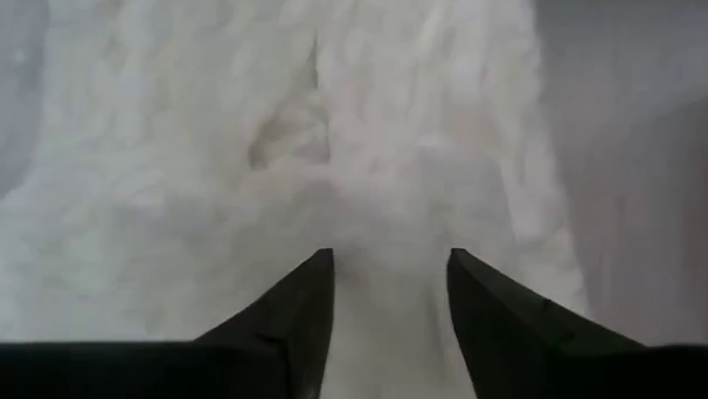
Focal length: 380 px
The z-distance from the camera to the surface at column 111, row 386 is 1.4 in.
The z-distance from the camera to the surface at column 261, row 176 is 6.5 in.
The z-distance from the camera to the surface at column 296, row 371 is 2.4 in.
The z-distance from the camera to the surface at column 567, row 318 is 2.6 in.
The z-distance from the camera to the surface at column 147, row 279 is 6.3 in.
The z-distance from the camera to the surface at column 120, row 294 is 6.2 in.
